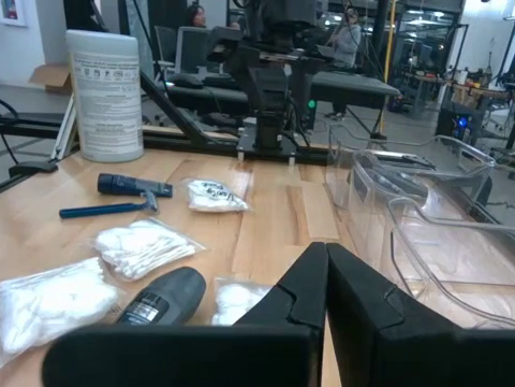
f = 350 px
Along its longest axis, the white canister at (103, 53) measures 0.211 m.
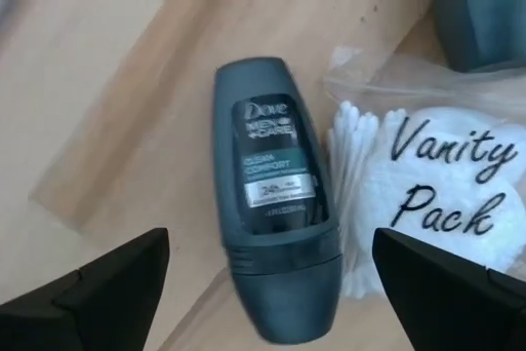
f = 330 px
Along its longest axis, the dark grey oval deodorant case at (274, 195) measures 0.109 m.
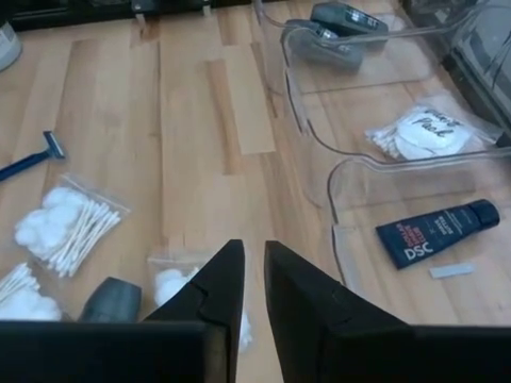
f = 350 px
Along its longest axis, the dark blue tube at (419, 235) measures 0.106 m.
